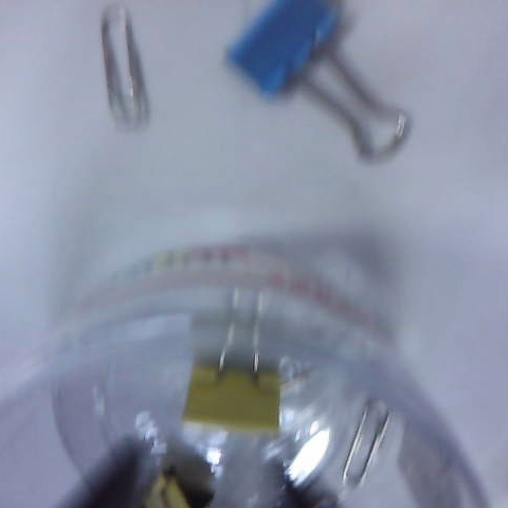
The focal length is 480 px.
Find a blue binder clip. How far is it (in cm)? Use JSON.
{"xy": [295, 31], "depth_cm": 11.5}
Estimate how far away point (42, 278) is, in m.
0.133
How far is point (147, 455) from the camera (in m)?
0.144
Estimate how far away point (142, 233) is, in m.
0.131
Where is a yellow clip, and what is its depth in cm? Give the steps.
Pixel: (234, 399)
Endpoints: (187, 395), (279, 403)
Size in pixels = sqrt((279 - 187)^2 + (403 - 395)^2) = 92 px
Actual size: about 2.5 cm
Depth = focal length * actual size / size in pixels = 480 * 2.5 / 92 = 13.0 cm
